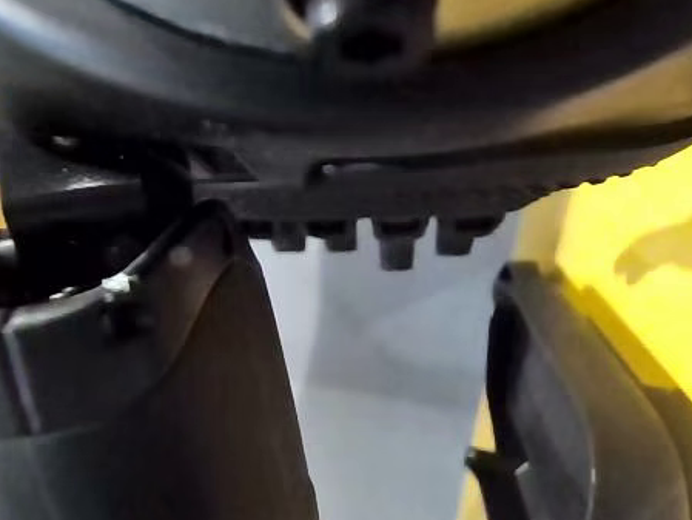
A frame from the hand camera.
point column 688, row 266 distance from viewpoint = 16 cm
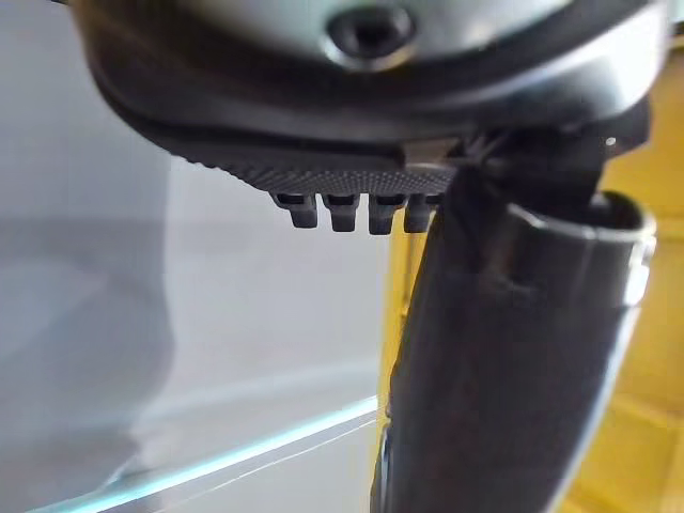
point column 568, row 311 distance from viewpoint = 5 cm
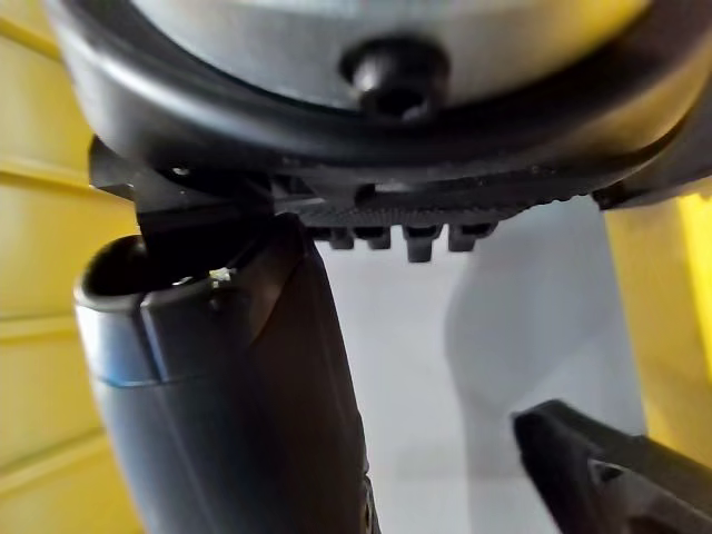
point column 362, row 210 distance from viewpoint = 7 cm
